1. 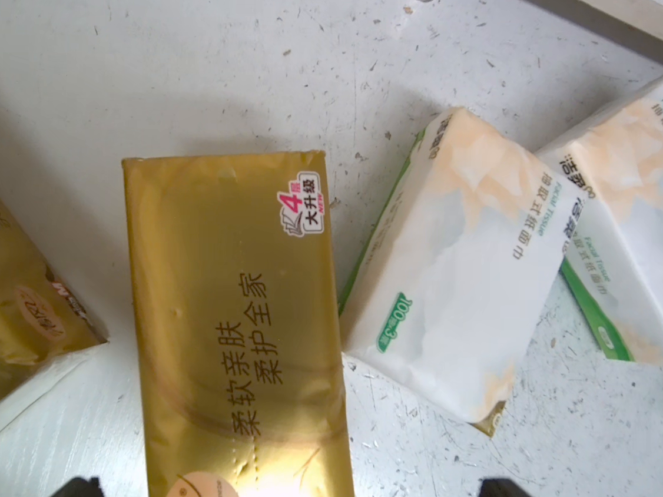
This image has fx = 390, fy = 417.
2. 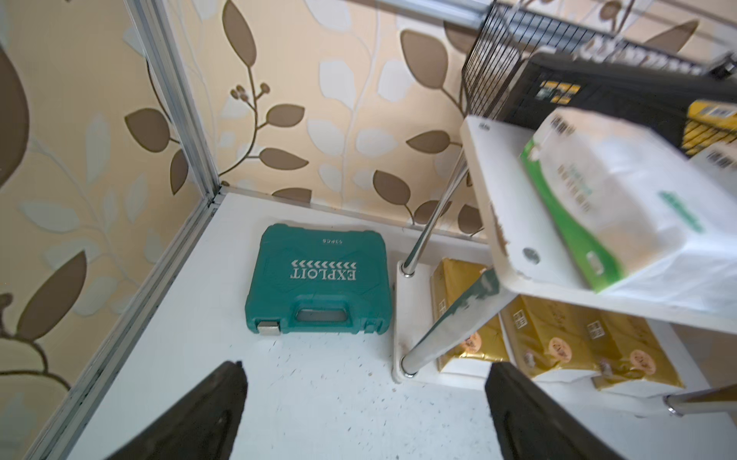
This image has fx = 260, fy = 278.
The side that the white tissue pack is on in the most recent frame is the right.
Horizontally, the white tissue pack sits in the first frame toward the right.
